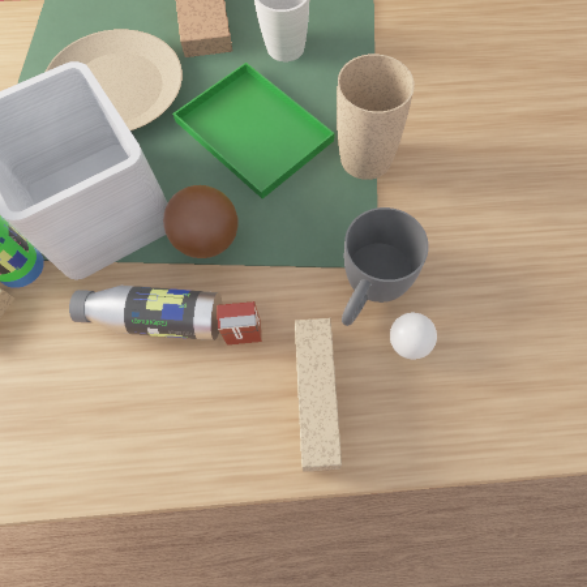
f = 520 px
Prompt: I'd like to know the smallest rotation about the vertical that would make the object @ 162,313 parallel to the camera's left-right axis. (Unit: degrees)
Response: 6°

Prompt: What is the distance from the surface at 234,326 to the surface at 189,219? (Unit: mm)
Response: 106 mm

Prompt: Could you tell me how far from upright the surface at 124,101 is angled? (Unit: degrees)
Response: 90°

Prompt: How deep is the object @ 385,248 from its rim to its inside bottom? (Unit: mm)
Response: 59 mm

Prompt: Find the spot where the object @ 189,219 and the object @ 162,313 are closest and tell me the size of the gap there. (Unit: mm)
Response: 33 mm

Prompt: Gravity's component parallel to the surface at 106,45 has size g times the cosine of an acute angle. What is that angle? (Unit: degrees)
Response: 66°

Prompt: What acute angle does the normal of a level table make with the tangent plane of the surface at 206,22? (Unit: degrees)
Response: 90°

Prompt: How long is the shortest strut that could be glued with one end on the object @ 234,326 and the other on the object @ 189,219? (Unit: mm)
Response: 59 mm

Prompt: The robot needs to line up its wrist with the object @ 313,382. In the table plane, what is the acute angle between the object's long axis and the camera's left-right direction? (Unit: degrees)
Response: 87°

